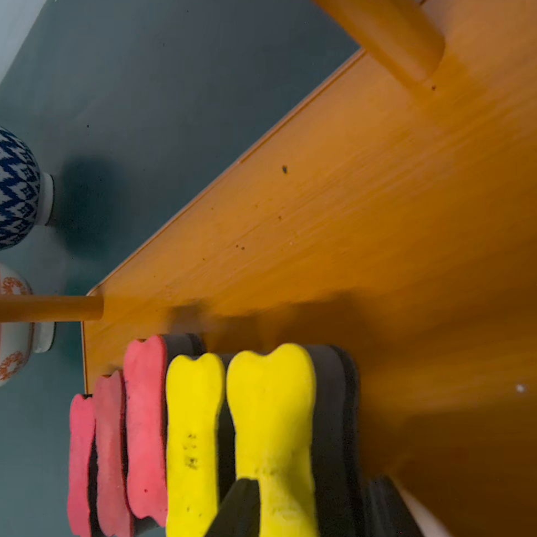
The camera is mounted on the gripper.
wrist-cam TCP alignment to the blue-patterned bowl at x=8, y=194	left: 24.6cm, up: 1.9cm
fingers to the blue-patterned bowl at x=8, y=194 forward along the gripper's pointing direction	24.8cm
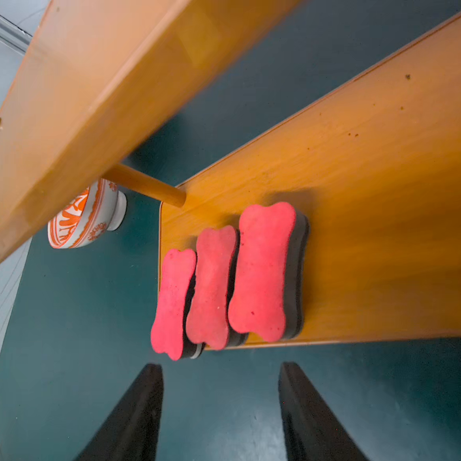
fingers to the red eraser at x=264, y=306 forward along the gripper's pointing direction	4.8cm
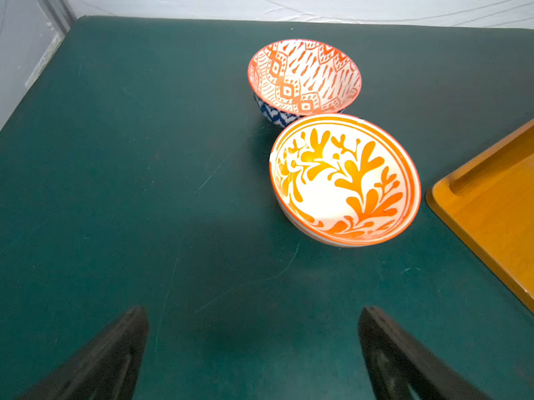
fingers to the orange-patterned bowl at x=344, y=177 forward along the gripper's pointing direction	13.9cm
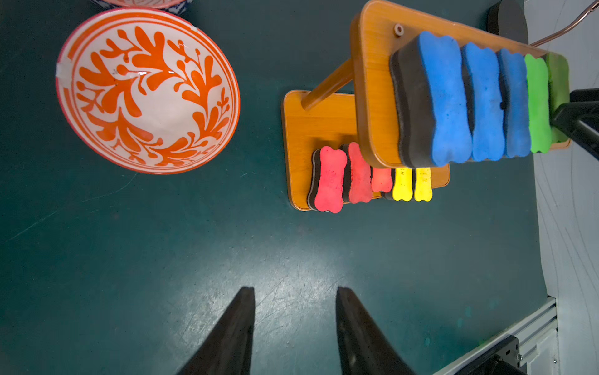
fingers to the orange-patterned bowl at x=148, y=90 forward along the gripper's pointing direction	13.8cm
